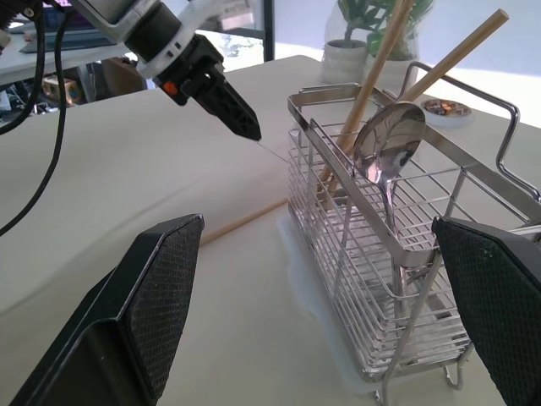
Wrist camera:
The spoon at pixel (390, 145) appears at a camera distance of 18.7 cm.
The distance of the spoon at pixel (390, 145) from pixel (235, 120) is about 17.4 cm.
Along the camera's viewing axis, pixel (528, 318) is 6.3 cm out.
Of pixel (367, 364) and pixel (392, 107), the one nearer the lens is pixel (392, 107).
Between pixel (311, 287) and pixel (445, 383), the one more in the foreground is pixel (445, 383).
Along the camera's viewing axis, pixel (316, 373) is 23.9 cm out.
Measured point to point, pixel (528, 318) and pixel (392, 107) are 13.2 cm apart.
Along the camera's viewing axis, pixel (235, 120) is 32.1 cm out.
